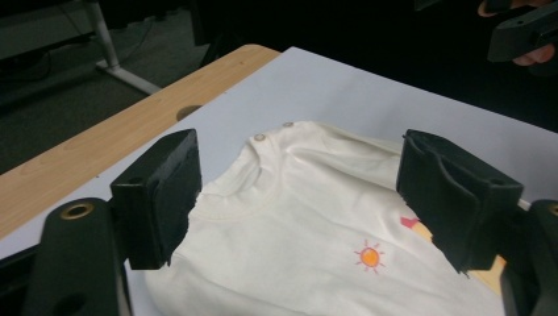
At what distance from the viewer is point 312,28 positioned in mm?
1101

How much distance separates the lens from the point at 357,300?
212mm

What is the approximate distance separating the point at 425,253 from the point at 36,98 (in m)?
1.803

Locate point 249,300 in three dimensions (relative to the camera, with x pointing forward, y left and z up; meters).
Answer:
(0.175, 0.017, -0.089)

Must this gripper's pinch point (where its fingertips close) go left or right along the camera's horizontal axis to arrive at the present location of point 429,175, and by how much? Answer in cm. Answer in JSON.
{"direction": "right", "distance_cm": 3.4}

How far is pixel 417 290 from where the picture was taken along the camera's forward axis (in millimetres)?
221

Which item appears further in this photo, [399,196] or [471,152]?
[471,152]

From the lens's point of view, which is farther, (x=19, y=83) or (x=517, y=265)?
(x=19, y=83)

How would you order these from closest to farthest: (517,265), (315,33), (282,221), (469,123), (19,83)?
(517,265) → (282,221) → (469,123) → (315,33) → (19,83)

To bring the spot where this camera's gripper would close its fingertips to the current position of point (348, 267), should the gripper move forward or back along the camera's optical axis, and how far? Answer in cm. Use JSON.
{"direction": "forward", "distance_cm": 11.6}

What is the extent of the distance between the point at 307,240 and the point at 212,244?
79mm

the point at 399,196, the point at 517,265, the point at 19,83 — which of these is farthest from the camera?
the point at 19,83

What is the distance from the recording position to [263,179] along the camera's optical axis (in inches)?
11.13

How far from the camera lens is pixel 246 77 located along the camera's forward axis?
44.0 cm

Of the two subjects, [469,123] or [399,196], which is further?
[469,123]

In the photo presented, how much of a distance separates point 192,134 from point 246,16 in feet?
4.480

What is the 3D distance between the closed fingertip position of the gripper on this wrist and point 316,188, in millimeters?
178

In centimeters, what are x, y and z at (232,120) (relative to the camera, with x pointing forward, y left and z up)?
(36.2, 5.7, 4.7)

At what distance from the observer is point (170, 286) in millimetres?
195

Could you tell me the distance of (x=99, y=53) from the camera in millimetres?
1784

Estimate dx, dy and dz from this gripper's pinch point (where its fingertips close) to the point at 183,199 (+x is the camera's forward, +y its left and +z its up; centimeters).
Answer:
(-2.2, 4.1, -0.7)

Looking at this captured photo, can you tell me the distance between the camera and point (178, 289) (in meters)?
0.191

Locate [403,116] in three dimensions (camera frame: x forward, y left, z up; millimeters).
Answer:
(392, -173, 56)

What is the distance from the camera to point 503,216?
0.067 metres

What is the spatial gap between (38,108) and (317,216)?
1630 millimetres

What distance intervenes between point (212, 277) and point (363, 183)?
174mm

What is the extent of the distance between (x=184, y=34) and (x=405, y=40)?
5.462ft
